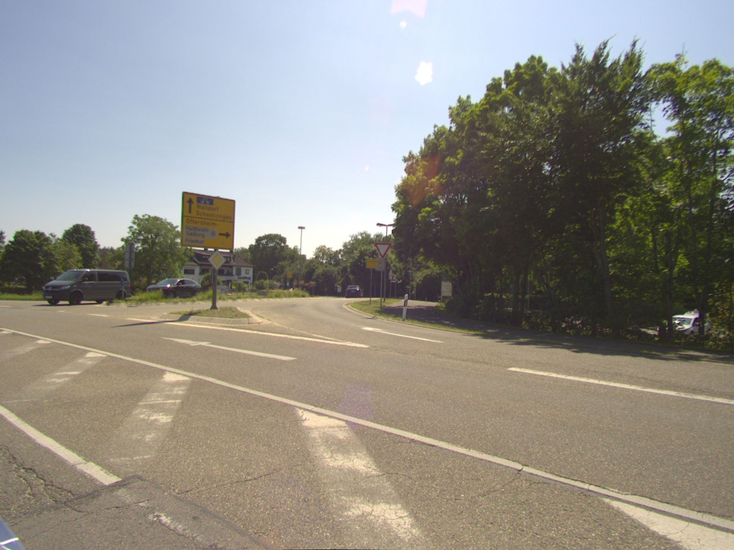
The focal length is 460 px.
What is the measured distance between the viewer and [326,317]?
17.5 m

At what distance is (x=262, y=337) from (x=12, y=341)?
19.1ft

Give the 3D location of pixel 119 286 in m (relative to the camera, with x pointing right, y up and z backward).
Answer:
(-14.87, -0.66, -26.45)

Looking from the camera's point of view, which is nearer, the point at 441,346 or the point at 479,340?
the point at 441,346

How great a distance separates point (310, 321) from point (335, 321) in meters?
0.94

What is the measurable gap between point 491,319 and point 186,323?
15269mm

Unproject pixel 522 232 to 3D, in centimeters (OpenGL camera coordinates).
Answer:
(683, 184, -2078)

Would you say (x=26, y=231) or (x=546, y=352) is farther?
(x=26, y=231)

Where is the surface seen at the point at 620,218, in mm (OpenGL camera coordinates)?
(11665, 2533, -22025)

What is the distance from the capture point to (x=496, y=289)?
2520 centimetres

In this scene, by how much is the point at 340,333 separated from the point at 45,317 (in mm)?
11595

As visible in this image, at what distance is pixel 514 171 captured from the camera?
1761 centimetres

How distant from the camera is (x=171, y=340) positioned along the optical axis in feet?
33.7

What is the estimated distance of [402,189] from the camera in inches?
1185

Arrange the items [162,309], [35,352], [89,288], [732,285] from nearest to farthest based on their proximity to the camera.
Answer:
[35,352] < [732,285] < [162,309] < [89,288]

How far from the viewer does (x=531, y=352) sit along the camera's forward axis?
373 inches

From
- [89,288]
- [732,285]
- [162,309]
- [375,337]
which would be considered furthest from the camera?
[89,288]

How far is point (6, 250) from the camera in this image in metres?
60.6

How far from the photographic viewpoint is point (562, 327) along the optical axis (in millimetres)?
19396

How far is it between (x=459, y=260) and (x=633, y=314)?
14021 mm

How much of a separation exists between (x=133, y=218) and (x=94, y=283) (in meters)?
38.7

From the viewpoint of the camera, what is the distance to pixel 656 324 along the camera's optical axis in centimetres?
1886

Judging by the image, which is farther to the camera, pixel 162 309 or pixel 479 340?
pixel 162 309
